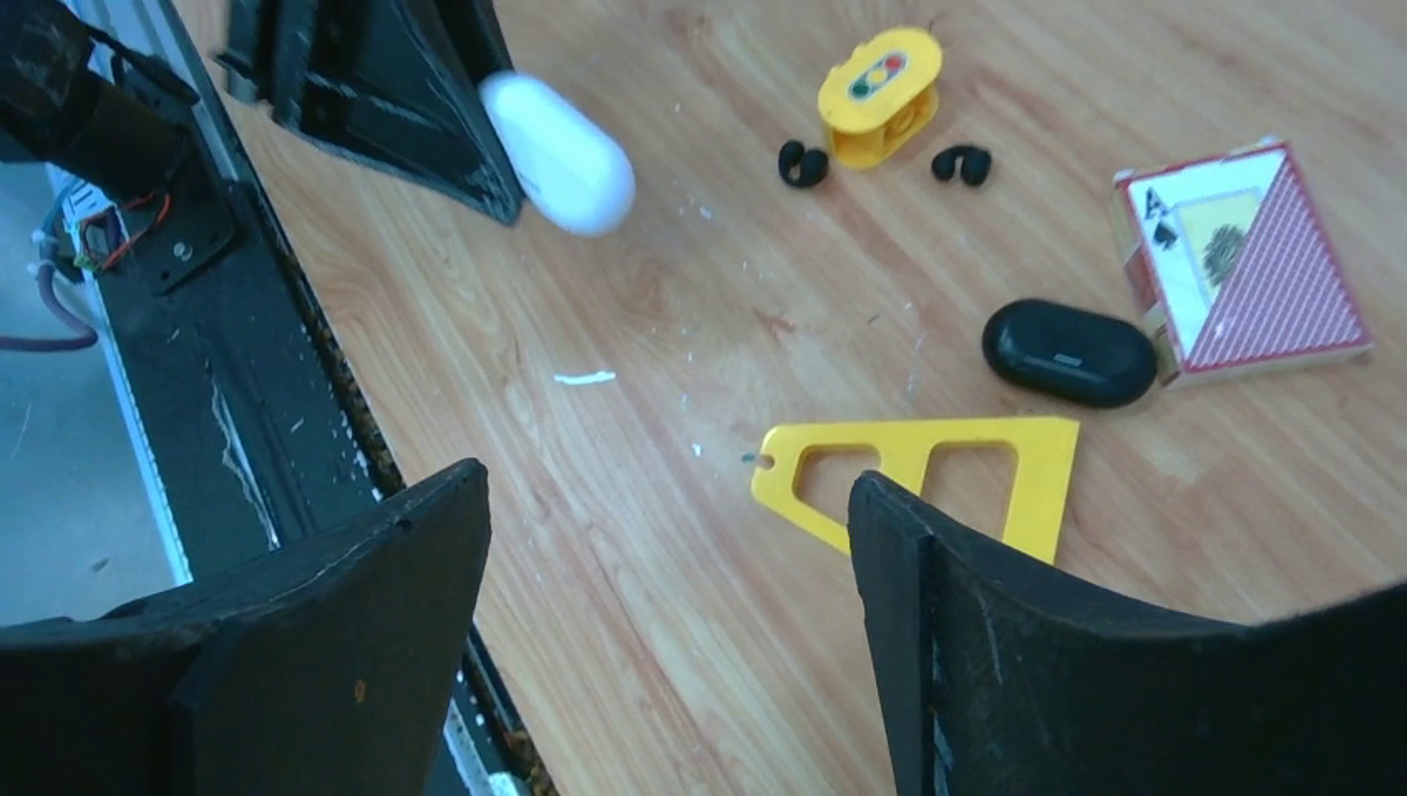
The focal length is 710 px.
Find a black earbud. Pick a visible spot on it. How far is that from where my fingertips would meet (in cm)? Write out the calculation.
Where the fingertips would meet: pixel (667, 480), depth: about 14.9 cm
Black earbud: pixel (974, 156), depth: about 33.0 cm
Ahead = object depth - fingertip depth = 33.0 - 14.9 = 18.1 cm
Right of the fingertips: about 13.6 cm
Down from the fingertips: about -12.9 cm
Straight-line distance = sqrt(ahead^2 + right^2 + down^2) = sqrt(18.1^2 + 13.6^2 + (-12.9)^2) = 26.1 cm
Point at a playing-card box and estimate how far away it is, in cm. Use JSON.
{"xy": [1233, 272], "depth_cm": 28.1}
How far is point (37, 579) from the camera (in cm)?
41.4
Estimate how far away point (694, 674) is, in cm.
31.1
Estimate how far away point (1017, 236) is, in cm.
32.8
